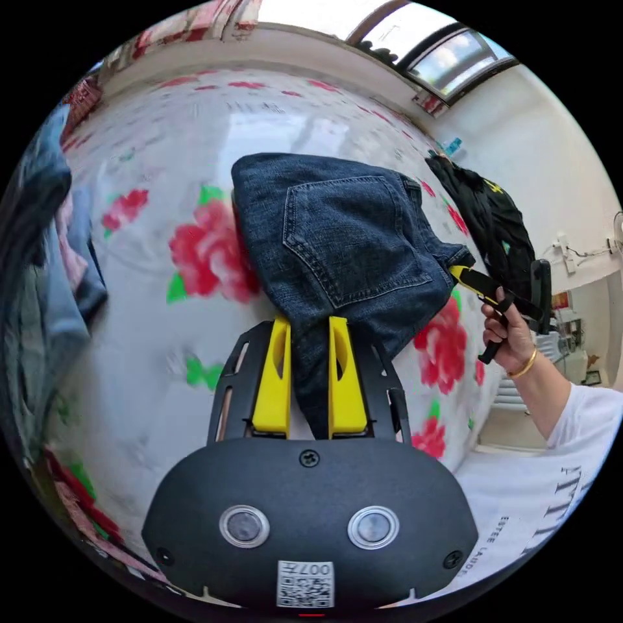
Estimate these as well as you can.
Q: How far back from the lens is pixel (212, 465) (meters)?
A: 0.04 m.
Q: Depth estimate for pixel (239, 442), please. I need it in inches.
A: 2 in.
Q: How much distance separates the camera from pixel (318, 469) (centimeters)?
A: 4 cm.
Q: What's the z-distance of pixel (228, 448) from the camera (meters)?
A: 0.05 m.
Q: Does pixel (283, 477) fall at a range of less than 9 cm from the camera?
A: Yep.
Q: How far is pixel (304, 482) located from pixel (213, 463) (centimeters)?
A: 3 cm.
